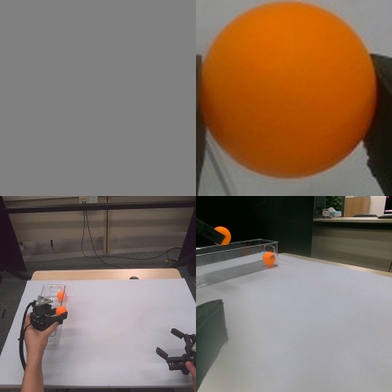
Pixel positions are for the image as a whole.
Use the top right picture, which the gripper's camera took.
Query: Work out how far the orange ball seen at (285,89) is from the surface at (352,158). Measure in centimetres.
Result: ~14.8 cm
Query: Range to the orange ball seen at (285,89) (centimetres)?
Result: ~7.4 cm
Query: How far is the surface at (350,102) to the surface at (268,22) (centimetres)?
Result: ~2.1 cm
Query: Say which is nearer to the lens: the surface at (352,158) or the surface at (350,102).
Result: the surface at (350,102)
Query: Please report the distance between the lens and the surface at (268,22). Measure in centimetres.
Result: ~7.8 cm
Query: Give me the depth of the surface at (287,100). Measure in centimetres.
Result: ~7.4 cm
